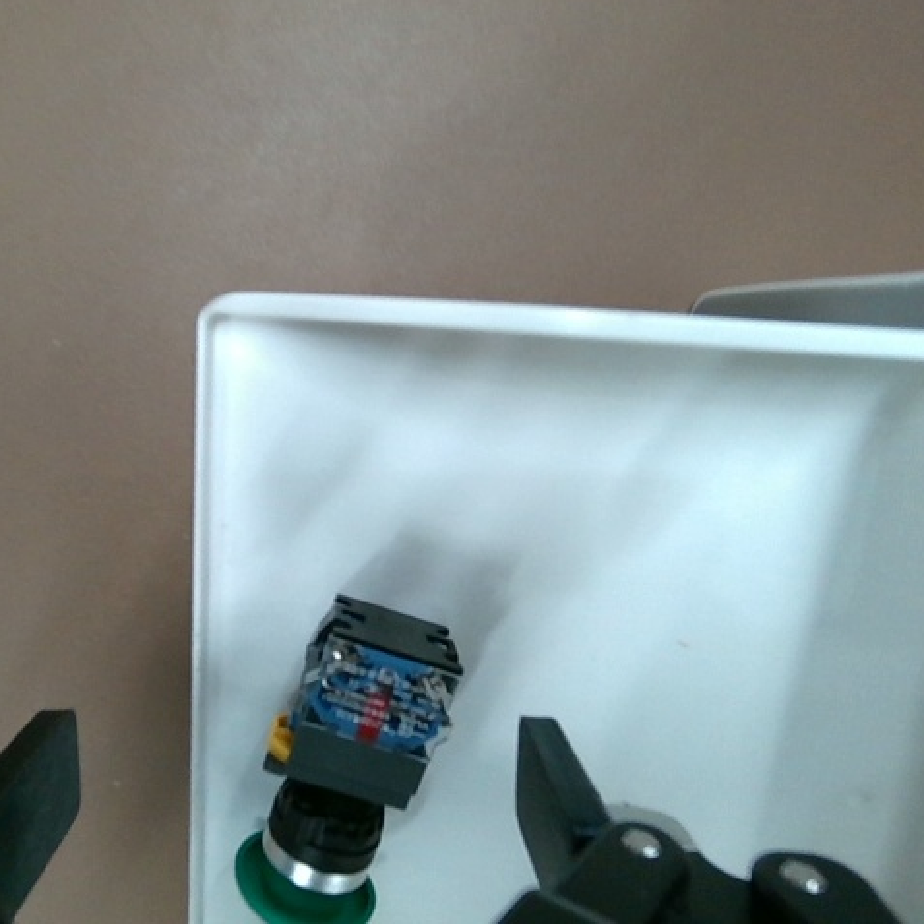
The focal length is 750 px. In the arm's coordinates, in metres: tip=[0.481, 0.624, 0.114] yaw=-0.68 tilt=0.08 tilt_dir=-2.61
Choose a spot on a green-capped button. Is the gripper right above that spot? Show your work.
Green-capped button: pixel (361, 760)
Spot straight below the gripper: (310, 694)
Error right in the picture ~ 0.012 m
Error up in the picture ~ -0.016 m
Picture right, in the arm's axes = (cos(yaw), sin(yaw)) = (cos(-0.68), sin(-0.68)) = (0.778, -0.629)
Picture up, in the arm's axes = (-sin(yaw), cos(yaw)) = (0.629, 0.778)
Move = error right * picture right + error up * picture up = 0.012 * (0.778, -0.629) + (-0.016) * (0.629, 0.778) = (-0.001, -0.020) m
Goal = tip + move = (0.481, 0.624) + (-0.001, -0.020) = (0.480, 0.604) m
Distance to move = sqrt((-0.001)**2 + (-0.020)**2) = 0.02002 m
Lined up (within 0.02 m)? 0.02002 >= 0.02, so no
